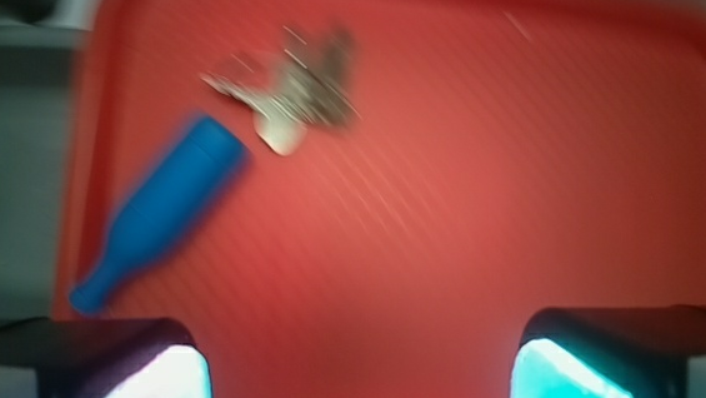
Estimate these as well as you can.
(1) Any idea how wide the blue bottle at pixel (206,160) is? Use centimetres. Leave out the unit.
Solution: 3.3
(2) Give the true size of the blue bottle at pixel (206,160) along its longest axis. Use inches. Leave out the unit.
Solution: 4.9
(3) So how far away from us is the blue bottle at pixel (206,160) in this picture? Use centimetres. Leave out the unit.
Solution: 21.5
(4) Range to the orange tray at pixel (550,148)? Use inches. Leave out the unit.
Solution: 10.4
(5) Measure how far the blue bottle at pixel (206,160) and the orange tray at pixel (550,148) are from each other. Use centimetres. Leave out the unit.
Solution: 21.1
